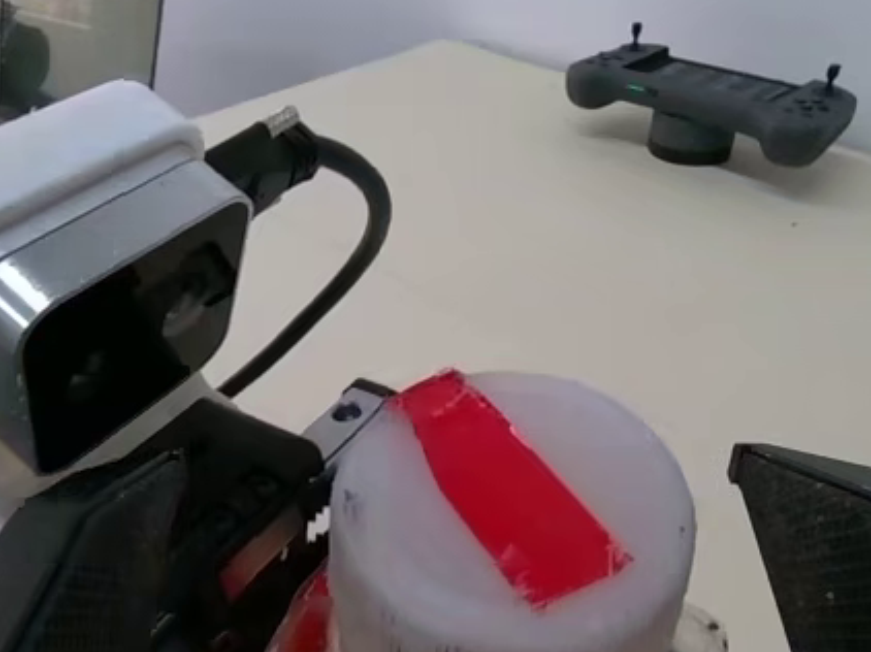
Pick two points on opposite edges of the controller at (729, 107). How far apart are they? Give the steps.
True span ≈ 21.7 cm
Edges: (566, 74), (843, 131)
Span in the image = √((843 - 566)² + (131 - 74)²) = 283 px
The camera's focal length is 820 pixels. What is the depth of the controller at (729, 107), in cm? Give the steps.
Distance from the camera = focal length × true span / span in the image = 820 × 21.7 / 283 = 62.9 cm
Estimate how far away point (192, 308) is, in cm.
13.2
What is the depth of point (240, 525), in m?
0.140
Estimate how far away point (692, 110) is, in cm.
61.1
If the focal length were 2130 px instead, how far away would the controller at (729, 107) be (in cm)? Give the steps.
Distance from the camera = focal length × true span / span in the image = 2130 × 21.7 / 283 = 163.3 cm
